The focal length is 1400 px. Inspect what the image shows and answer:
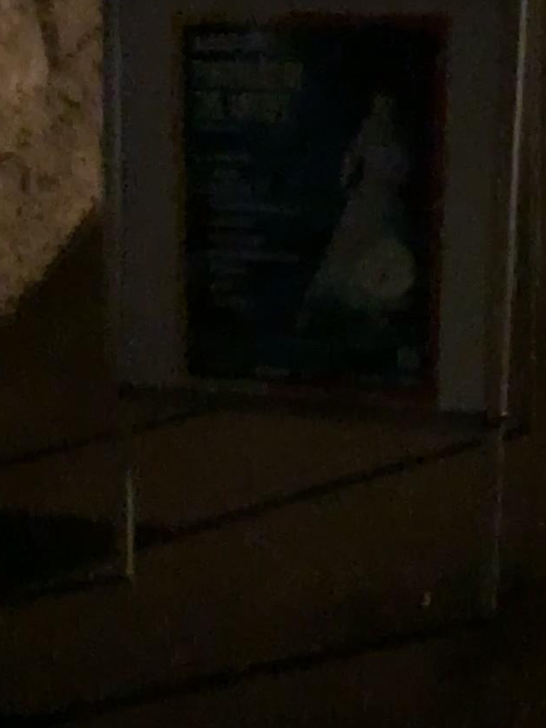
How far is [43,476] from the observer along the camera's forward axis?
265cm

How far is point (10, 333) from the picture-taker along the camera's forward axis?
3.23m

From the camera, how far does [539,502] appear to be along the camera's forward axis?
8.19 ft

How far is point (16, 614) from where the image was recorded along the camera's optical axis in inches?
90.9

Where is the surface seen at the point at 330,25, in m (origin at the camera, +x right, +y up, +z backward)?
(0.09, 0.50, -2.05)

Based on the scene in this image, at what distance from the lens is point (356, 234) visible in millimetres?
2121

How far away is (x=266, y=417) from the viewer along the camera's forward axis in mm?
2648

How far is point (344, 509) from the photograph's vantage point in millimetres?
2511

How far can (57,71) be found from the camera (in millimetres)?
3639

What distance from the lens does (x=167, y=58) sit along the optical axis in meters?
2.12
